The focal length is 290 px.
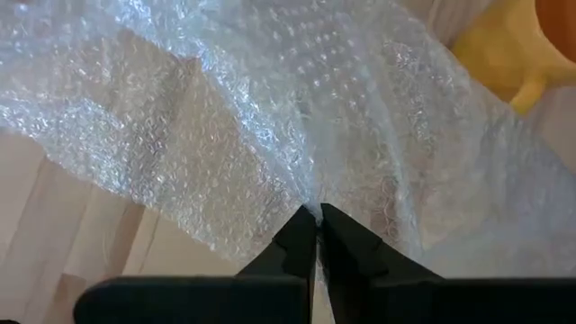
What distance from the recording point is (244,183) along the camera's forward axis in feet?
0.854

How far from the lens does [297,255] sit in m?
0.066

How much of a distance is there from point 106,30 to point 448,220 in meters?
0.355

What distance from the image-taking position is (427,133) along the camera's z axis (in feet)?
0.891

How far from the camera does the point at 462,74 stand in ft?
0.885

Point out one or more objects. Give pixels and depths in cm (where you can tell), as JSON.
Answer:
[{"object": "yellow mug", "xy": [504, 45], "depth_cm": 22.2}, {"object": "bubble wrap", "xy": [310, 200]}]

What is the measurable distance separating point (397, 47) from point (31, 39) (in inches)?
12.74

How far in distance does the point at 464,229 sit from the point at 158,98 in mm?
304

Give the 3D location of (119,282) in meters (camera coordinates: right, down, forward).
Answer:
(-0.020, 0.014, 0.034)

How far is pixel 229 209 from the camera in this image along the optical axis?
258mm

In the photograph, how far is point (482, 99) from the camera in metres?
0.271

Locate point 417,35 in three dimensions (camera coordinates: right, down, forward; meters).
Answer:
(0.118, -0.121, 0.270)

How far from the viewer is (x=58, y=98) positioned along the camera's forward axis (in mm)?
249

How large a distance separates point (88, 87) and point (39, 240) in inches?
5.47

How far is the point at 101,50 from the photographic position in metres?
0.256
